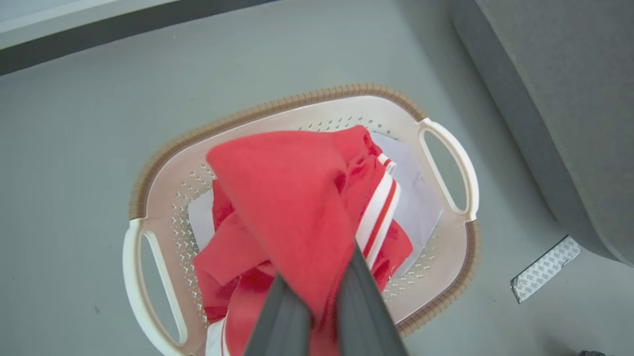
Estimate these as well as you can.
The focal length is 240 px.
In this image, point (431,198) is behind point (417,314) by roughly 0.060 m.
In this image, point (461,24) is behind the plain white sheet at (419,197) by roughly 0.111 m.
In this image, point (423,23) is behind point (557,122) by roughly 0.154 m.
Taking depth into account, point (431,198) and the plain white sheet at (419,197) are 0.017 m apart.
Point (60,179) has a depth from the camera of 0.310 m.
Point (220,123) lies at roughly 0.214 m from the camera.
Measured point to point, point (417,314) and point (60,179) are 0.467 m apart.
